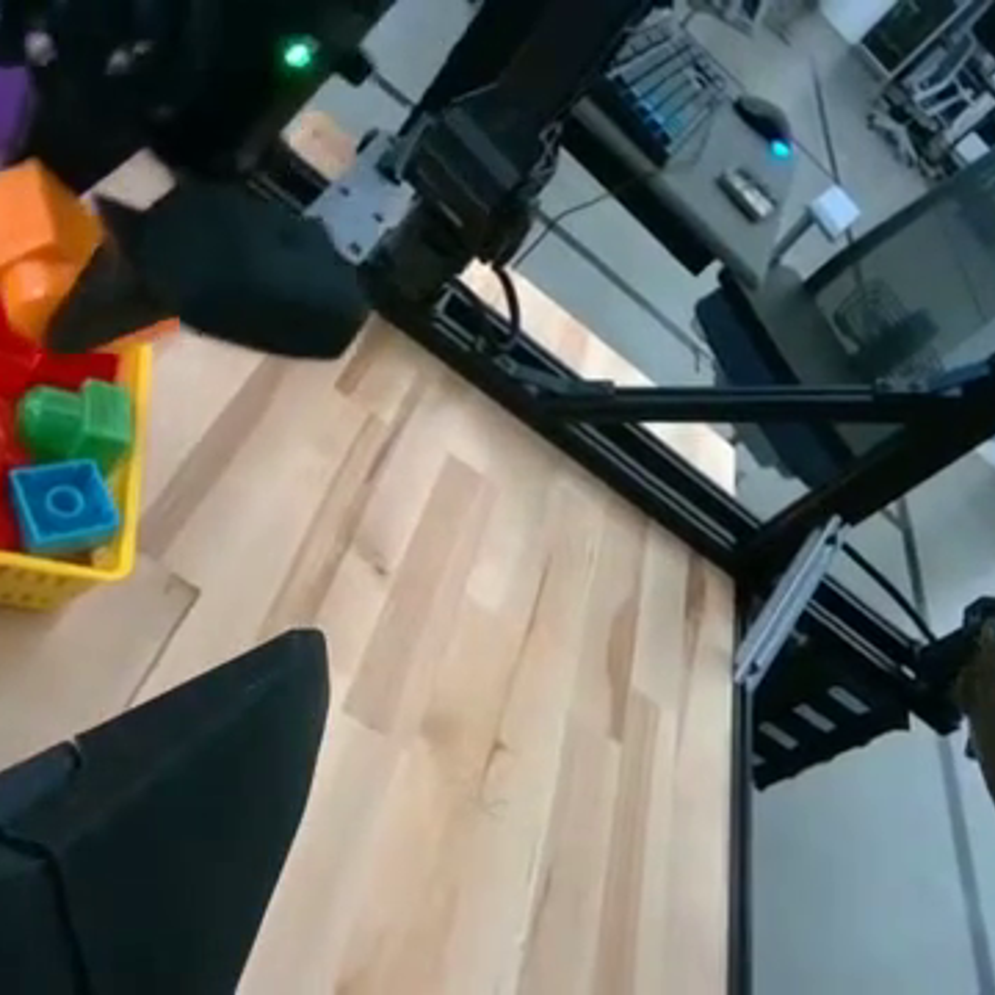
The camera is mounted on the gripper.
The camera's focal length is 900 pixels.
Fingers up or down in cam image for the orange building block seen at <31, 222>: Up.
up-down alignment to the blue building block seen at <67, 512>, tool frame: 2.6 inches down.
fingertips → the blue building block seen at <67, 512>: 12.3 inches.
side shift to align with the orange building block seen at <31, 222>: 7.5 inches left.
